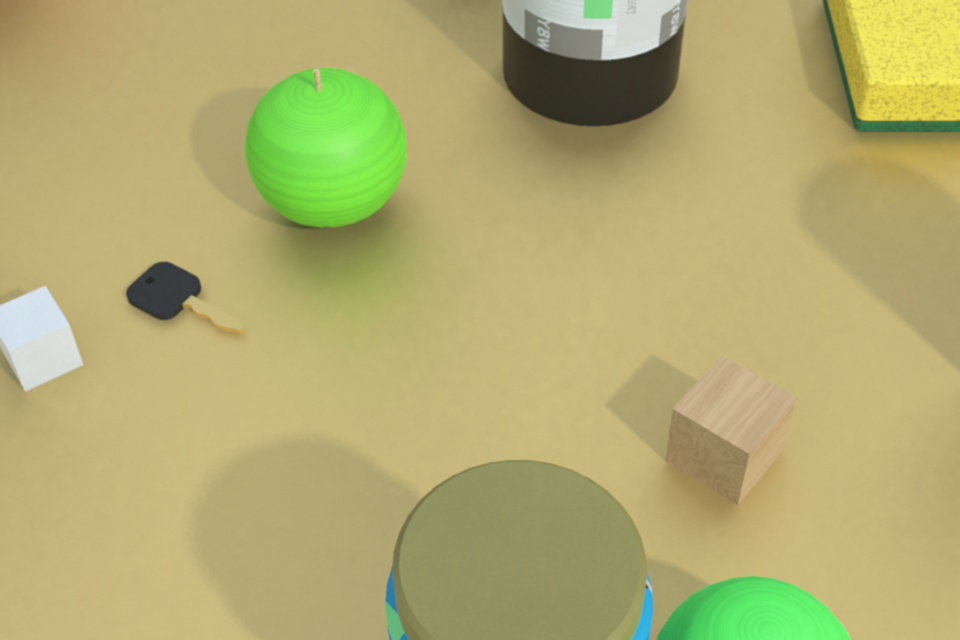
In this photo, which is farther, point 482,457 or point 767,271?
point 767,271

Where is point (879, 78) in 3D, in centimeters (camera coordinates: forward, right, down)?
(64.2, 18.4, -11.1)

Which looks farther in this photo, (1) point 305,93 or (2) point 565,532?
(1) point 305,93

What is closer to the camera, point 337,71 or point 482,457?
point 482,457

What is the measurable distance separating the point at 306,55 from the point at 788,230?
0.854ft

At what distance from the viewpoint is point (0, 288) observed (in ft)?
1.983

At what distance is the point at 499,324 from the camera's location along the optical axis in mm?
587

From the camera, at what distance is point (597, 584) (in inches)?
14.92

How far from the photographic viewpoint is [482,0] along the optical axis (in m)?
0.739

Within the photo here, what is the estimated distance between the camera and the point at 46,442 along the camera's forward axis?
1.801 ft

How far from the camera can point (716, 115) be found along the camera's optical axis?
26.55 inches

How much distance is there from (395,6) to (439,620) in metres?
0.440

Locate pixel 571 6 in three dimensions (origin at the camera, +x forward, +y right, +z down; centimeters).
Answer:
(62.1, 4.1, -14.0)

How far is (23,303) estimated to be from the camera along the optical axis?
0.564m

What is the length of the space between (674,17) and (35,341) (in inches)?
12.52

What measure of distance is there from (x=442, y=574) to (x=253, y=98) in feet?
1.209

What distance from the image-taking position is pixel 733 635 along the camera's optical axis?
417 mm
